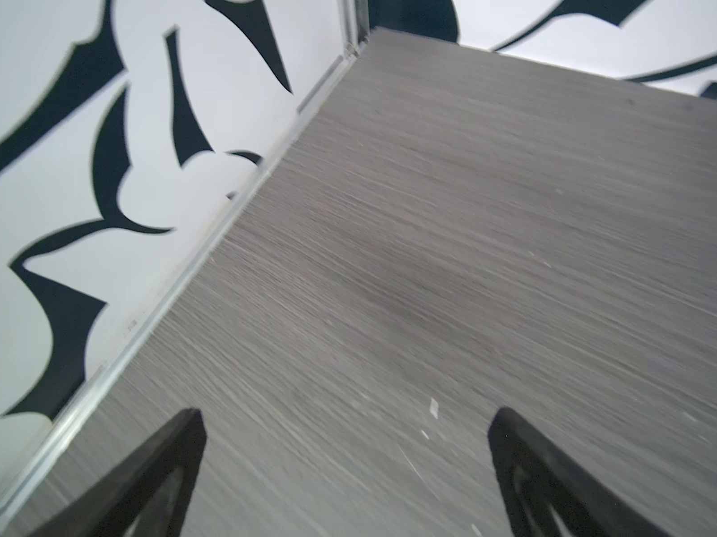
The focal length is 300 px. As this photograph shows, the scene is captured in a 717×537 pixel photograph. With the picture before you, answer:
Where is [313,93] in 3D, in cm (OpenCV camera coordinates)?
(-7.0, -25.3, 45.1)

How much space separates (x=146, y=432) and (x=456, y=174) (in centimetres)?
35.4

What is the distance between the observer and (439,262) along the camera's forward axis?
0.894ft

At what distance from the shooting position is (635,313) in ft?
0.792

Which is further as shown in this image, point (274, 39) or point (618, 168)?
point (274, 39)

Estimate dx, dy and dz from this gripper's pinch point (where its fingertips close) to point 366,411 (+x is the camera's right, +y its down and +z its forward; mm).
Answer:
(11, 53, 136)

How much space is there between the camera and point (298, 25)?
1.229 feet

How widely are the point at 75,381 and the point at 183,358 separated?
5.77 inches

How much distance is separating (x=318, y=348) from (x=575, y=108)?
0.350 m

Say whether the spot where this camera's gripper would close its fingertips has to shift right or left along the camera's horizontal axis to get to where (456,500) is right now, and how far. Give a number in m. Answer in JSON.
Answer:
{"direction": "right", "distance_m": 0.069}

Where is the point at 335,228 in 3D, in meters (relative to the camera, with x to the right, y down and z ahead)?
(-0.023, -0.038, 0.298)

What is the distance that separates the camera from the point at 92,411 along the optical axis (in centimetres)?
25.1

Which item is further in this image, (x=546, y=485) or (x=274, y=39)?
(x=274, y=39)

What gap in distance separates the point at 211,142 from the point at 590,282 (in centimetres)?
39.4

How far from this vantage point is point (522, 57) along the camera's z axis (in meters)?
0.389

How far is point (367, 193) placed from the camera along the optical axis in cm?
31.1

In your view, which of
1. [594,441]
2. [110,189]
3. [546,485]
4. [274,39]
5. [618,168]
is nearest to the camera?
[546,485]

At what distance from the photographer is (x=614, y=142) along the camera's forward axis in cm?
30.4

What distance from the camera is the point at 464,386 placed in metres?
0.232

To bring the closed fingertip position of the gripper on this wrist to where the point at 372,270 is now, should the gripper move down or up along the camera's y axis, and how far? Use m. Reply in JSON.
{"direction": "up", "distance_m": 0.046}

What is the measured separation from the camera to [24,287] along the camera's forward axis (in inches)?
9.24

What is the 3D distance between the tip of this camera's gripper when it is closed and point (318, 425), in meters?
0.152

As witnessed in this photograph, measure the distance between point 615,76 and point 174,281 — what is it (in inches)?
22.42

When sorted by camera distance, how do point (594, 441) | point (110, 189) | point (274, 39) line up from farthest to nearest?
point (274, 39)
point (110, 189)
point (594, 441)

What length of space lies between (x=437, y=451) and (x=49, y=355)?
1.158ft

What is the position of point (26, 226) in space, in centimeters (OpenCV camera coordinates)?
(-26.0, -3.1, 22.0)
